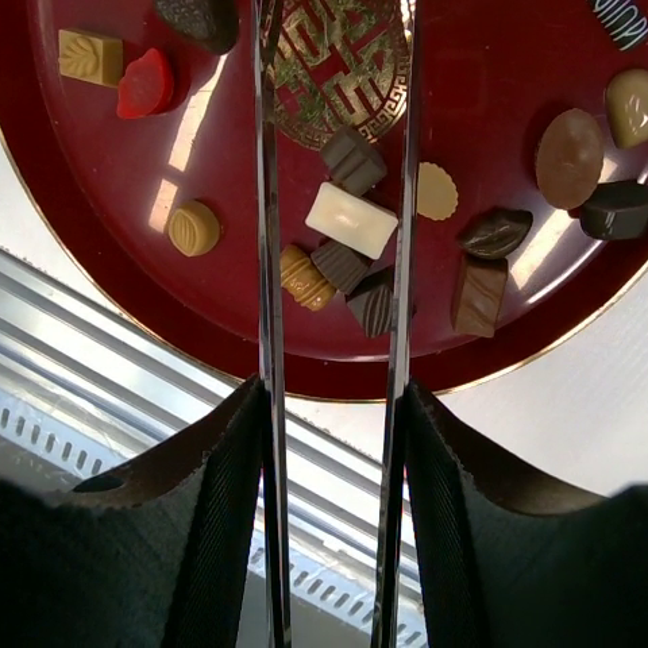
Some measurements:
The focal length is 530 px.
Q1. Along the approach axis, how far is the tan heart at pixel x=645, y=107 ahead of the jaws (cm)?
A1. 10.6 centimetres

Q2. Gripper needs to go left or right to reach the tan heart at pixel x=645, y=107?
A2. right

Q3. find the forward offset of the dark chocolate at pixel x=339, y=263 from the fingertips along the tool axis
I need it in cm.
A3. 9.1 centimetres

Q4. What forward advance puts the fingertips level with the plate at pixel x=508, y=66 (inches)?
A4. 5.1 inches

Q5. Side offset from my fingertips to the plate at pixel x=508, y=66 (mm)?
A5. 67 millimetres right

